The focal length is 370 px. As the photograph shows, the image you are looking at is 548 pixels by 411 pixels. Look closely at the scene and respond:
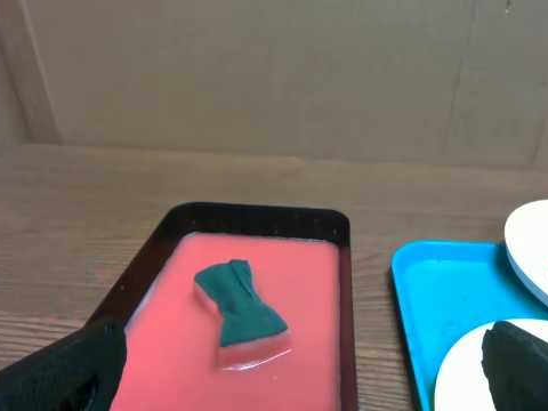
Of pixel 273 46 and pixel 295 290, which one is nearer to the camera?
pixel 295 290

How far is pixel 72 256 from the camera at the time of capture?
40.3 cm

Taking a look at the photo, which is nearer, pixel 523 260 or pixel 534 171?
pixel 523 260

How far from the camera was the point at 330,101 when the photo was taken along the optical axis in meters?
0.567

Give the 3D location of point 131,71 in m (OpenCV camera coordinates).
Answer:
(-0.219, -0.209, 0.596)

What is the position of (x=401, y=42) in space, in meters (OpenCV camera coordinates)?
(0.181, -0.230, 0.510)

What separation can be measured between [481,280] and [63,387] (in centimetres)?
35.9

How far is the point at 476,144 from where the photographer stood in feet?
1.837

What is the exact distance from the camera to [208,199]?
0.498 m

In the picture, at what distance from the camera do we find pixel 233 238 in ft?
1.351

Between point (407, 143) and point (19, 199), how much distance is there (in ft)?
1.827

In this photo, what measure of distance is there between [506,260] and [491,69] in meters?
0.302

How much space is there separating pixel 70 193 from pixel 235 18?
1.095 ft

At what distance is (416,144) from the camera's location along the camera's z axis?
0.576m

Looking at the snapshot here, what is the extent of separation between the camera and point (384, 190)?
505 millimetres

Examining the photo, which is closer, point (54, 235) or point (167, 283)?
point (167, 283)

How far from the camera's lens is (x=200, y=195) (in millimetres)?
508

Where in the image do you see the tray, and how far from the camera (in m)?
(441,298), 0.323 m
